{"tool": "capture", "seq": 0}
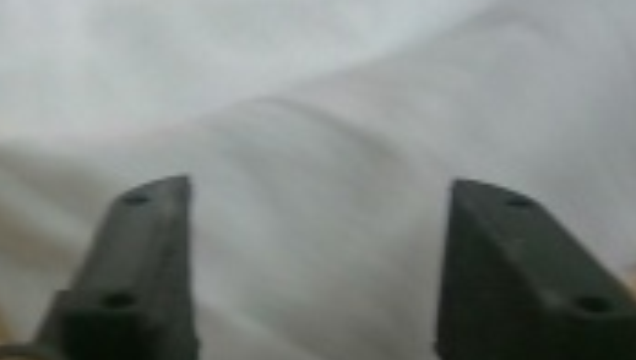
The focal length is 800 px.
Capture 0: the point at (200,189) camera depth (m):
0.180
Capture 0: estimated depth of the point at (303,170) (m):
0.186
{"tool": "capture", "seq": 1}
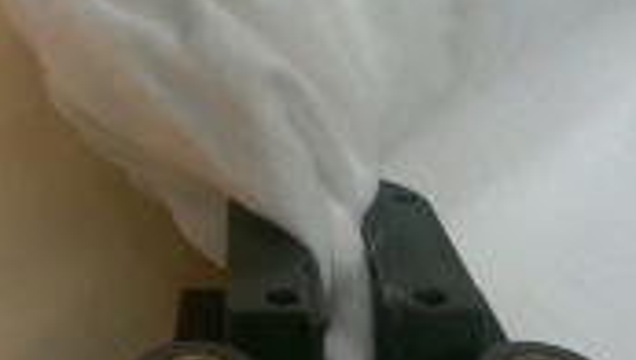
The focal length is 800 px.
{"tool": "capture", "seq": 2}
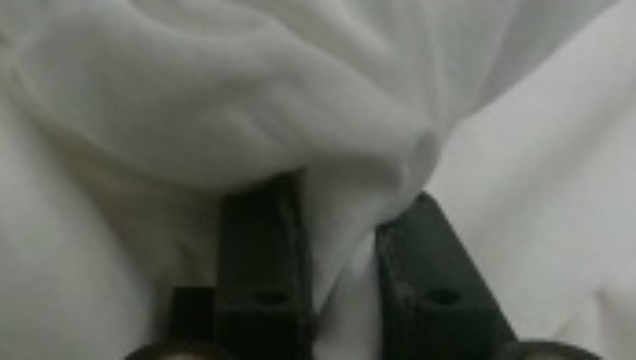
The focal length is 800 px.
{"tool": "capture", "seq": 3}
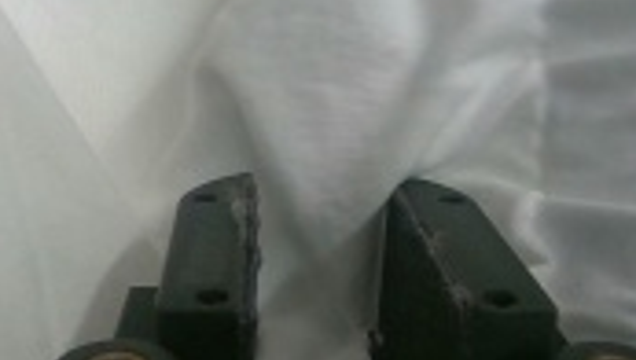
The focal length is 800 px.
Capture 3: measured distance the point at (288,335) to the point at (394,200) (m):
0.024
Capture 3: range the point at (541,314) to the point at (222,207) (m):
0.040
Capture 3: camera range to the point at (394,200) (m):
0.109
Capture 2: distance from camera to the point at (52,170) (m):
0.102
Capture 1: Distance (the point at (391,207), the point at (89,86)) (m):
0.040
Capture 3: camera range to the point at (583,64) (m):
0.144
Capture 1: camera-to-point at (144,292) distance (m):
0.129
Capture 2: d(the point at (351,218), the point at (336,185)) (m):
0.005
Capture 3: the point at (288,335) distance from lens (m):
0.112
